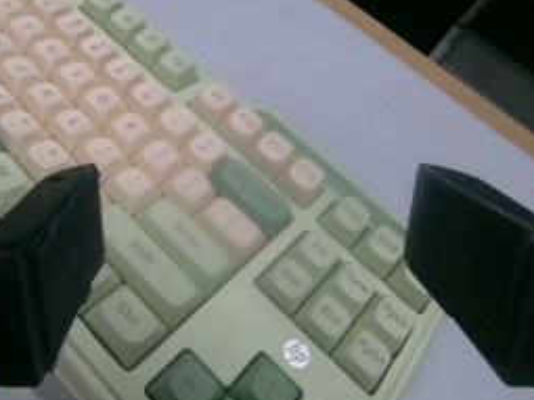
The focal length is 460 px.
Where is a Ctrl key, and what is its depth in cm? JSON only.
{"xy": [122, 321], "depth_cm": 14.5}
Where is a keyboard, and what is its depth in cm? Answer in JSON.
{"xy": [5, 76], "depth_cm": 19.6}
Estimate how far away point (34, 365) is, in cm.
6.9
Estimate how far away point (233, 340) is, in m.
0.160
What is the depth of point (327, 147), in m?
0.292
